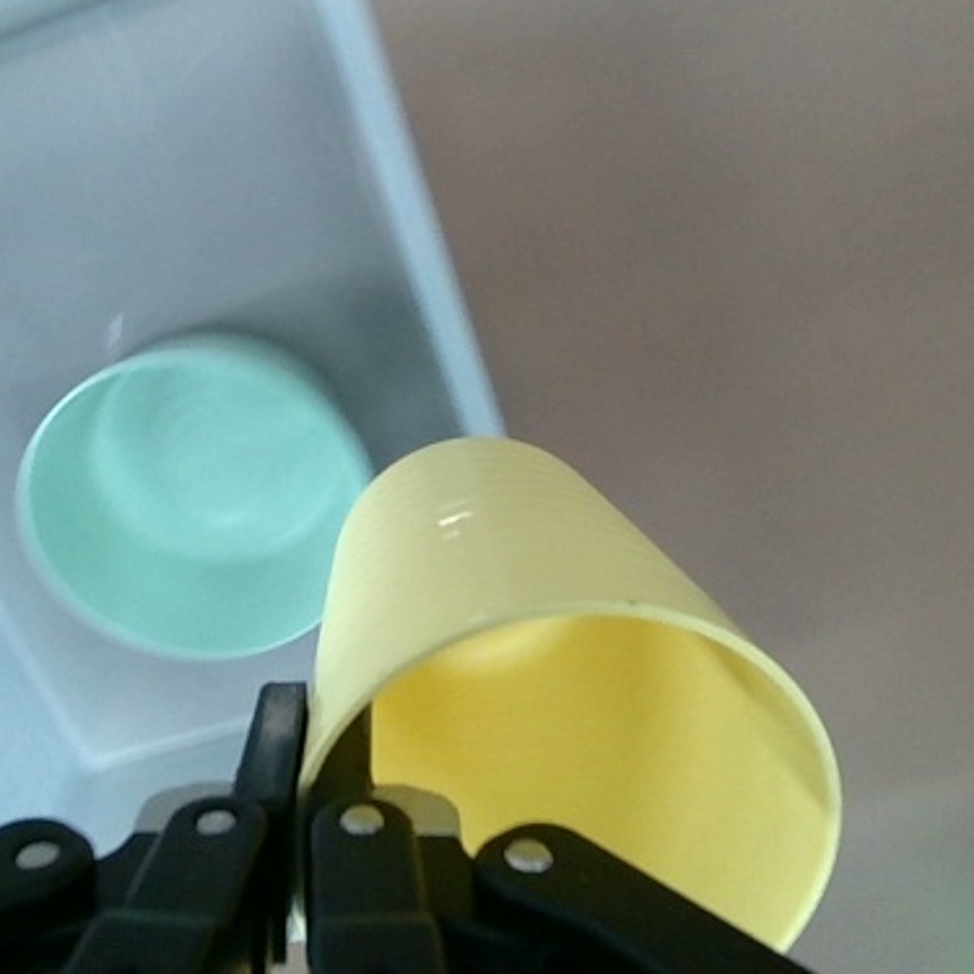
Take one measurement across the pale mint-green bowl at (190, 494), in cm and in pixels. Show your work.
Real span: about 12.3 cm
Opposite edges: (132, 645), (241, 341)
Apparent span = sqrt((241 - 132)^2 + (645 - 341)^2) = 323 px
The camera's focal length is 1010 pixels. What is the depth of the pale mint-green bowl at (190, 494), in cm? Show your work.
Depth = focal length * real span / apparent span = 1010 * 12.3 / 323 = 38.5 cm
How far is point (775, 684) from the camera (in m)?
0.15
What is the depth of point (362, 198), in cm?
34.8
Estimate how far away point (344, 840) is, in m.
0.11
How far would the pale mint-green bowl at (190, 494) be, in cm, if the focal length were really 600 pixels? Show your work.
Depth = focal length * real span / apparent span = 600 * 12.3 / 323 = 22.8 cm
